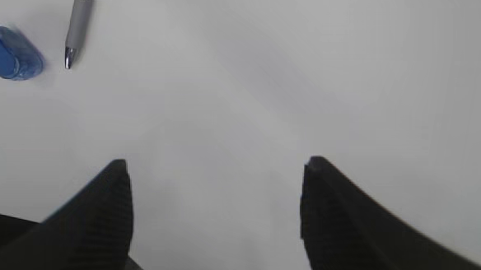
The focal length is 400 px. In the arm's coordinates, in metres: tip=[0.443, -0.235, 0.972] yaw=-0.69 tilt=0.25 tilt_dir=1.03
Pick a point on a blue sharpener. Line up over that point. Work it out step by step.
Blue sharpener: pixel (9, 53)
Where the gripper would land: (219, 74)
Gap right in the image: about -0.139 m
Gap up in the image: about 0.018 m
Image right, in the arm's axes = (cos(yaw), sin(yaw)) = (cos(-0.69), sin(-0.69)) = (0.771, -0.637)
Image up, in the arm's axes = (-sin(yaw), cos(yaw)) = (0.637, 0.771)
Move = gap right * image right + gap up * image up = -0.139 * (0.771, -0.637) + 0.018 * (0.637, 0.771) = (-0.096, 0.102) m
Target = tip + move = (0.443, -0.235) + (-0.096, 0.102) = (0.347, -0.133) m
Distance to move = sqrt((-0.096)^2 + 0.102^2) = 0.140 m
Lined up to begin with (within 0.02 m)? 0.140 >= 0.02, so no
